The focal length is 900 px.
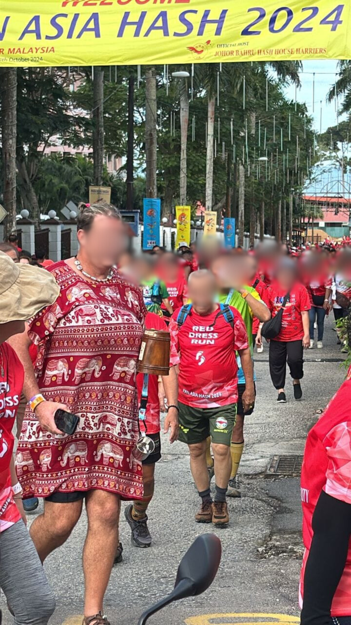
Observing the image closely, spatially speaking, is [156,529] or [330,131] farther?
[156,529]

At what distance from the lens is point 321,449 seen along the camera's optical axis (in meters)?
2.13

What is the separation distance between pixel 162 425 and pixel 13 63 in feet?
14.0

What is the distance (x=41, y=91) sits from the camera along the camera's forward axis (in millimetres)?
22375

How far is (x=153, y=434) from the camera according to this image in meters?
5.59

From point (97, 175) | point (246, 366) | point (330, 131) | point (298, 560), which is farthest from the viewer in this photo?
point (97, 175)

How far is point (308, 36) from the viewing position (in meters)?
9.09

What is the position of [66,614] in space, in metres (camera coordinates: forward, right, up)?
(4.56, -0.55, -1.53)

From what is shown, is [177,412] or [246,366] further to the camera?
[246,366]

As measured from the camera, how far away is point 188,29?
9.05 m

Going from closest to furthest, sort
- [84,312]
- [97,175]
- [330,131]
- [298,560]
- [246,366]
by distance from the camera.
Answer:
[330,131], [84,312], [298,560], [246,366], [97,175]

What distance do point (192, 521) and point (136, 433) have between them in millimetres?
2360

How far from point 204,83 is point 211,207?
3.84 metres

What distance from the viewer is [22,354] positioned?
13.0ft

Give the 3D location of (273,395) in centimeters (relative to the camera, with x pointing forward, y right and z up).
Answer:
(1206, 131, -111)

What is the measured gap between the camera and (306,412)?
10625 millimetres

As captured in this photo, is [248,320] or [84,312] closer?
[84,312]

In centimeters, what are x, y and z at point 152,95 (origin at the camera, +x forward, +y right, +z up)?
(2498, -65, 602)

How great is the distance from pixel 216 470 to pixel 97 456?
8.03 feet

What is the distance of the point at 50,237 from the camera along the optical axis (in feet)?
52.8

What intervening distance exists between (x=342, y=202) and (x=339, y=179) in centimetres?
15

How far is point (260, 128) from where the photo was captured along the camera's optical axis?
1306 cm

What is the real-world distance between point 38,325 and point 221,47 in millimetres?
6006
